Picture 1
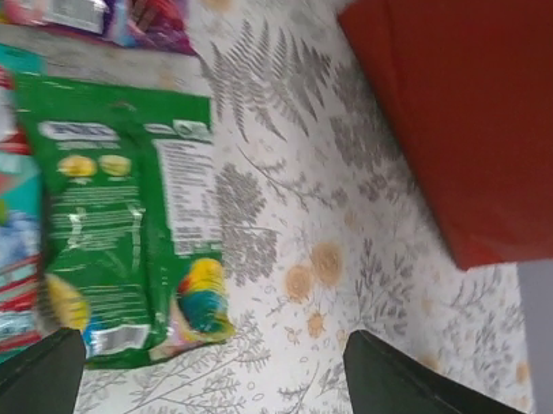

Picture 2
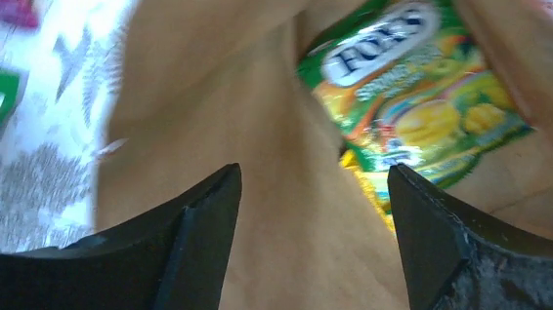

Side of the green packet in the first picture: left.
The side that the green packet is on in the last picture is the right.
